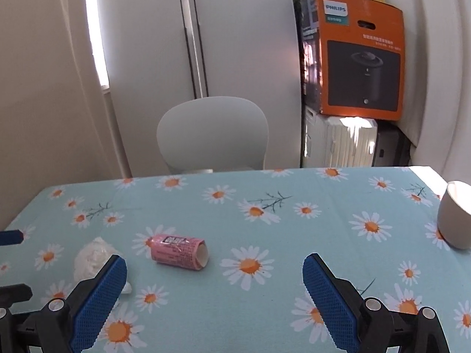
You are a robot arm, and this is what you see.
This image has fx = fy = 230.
**Question:** What's the spatial distance between the tissue @ (94, 260) and the white chair @ (213, 139)? Reply in plain English.
**Answer:** My estimate is 642 mm.

**Question:** What's the depth of the roll in this frame? Reply in plain English.
**Answer:** 249 mm, roughly.

**Question:** Measure longest side of the roll. Reply in plain English.
**Answer:** around 70 mm

